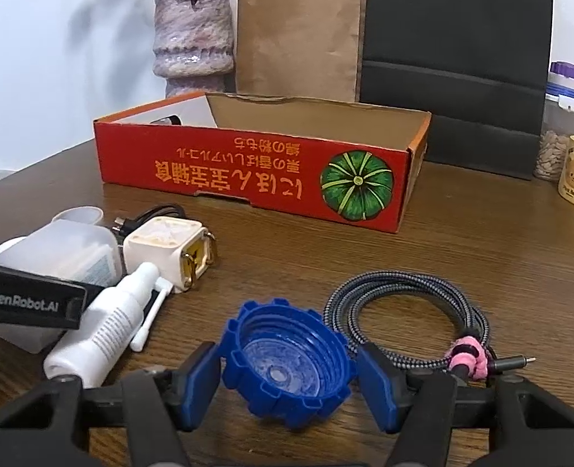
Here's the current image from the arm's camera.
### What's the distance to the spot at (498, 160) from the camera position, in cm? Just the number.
51.3

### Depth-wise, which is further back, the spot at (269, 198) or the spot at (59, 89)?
spot at (59, 89)

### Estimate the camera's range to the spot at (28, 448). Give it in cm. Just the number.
5.3

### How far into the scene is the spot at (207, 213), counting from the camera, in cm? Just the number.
37.0

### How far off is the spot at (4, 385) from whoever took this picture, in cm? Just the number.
17.2

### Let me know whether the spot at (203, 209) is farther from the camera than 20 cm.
Yes.

